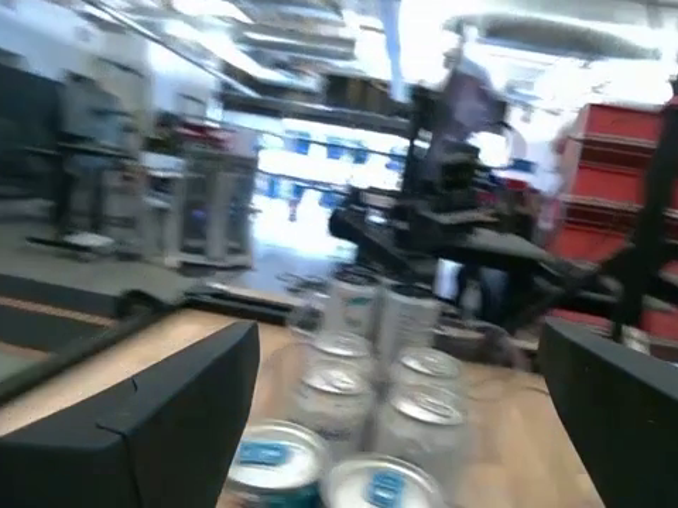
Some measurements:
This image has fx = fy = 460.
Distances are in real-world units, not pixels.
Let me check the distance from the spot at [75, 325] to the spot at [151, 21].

3.41 m.

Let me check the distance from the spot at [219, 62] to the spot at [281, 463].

5.43 m.

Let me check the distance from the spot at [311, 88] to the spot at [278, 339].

4.51 m.

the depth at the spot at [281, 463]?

0.20 m.

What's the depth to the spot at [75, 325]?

2.82 m.

